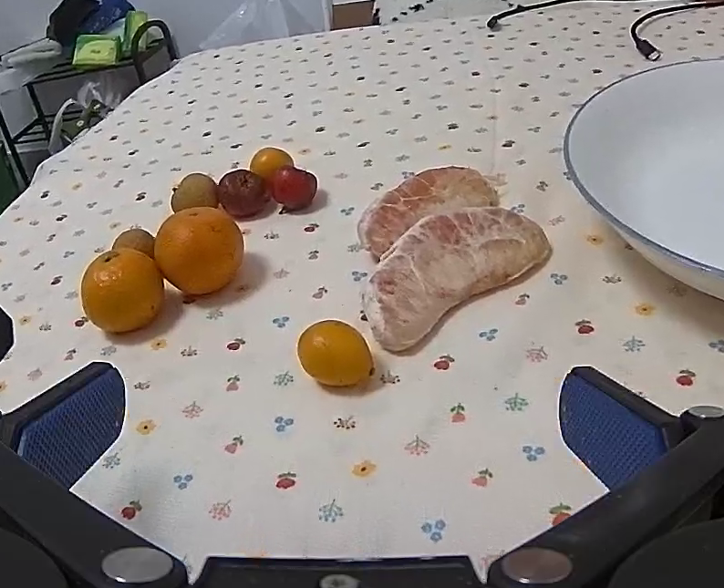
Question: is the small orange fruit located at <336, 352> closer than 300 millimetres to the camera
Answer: Yes.

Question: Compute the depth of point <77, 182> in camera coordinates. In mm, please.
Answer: Approx. 445 millimetres.

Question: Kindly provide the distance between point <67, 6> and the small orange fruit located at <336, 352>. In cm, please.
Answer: Approx. 197.9 centimetres.

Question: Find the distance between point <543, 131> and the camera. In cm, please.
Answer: Approx. 38.2 centimetres.

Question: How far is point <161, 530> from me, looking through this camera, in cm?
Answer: Approx. 21.4 centimetres.

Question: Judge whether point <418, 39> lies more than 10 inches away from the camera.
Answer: Yes.

